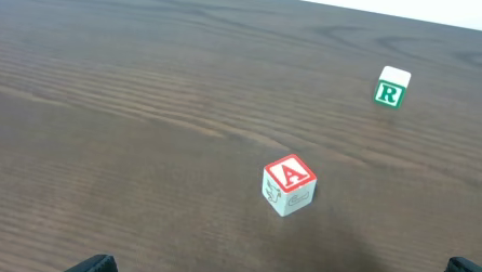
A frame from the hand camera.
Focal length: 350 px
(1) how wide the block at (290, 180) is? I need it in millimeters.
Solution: approx. 42 millimeters
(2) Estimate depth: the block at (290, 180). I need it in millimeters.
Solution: approx. 260 millimeters
